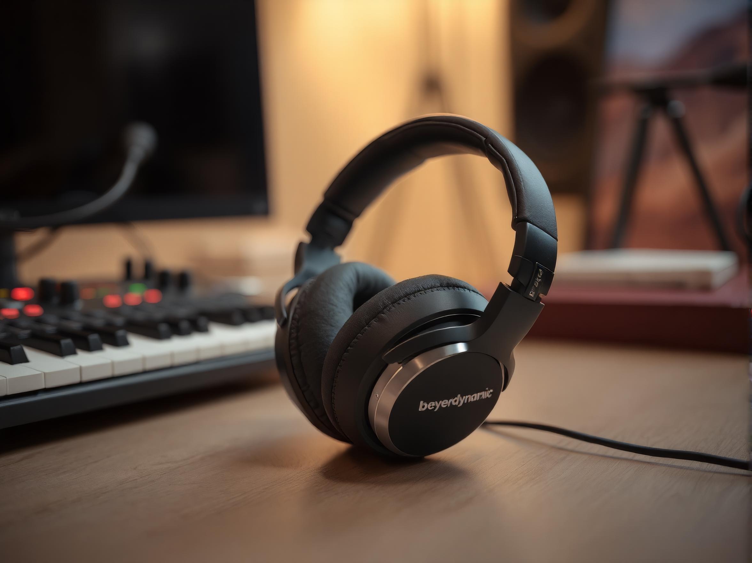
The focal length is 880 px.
The padded headband @ (434,145) lies at roughly 513 millimetres from the camera.
The silver accent ring on ear cup @ (398,384) lies at roughly 456 millimetres from the camera.
A string stretched from the padded headband @ (434,145) to the surface at (462,364) would measure 133 millimetres.
The black over-ear headphones @ (417,322) appears at a camera distance of 459 millimetres.
From where the picture was taken, the white piano key @ (174,348) is about 610 millimetres away.
Seen from the camera, of the surface at (95,170) and the surface at (462,364) the further one is the surface at (95,170).
In this photo, of the surface at (46,82) and the headphone ear cup @ (325,325), the more distant one is the surface at (46,82).
From the viewpoint of this photo, the surface at (34,19) is 796 millimetres away.
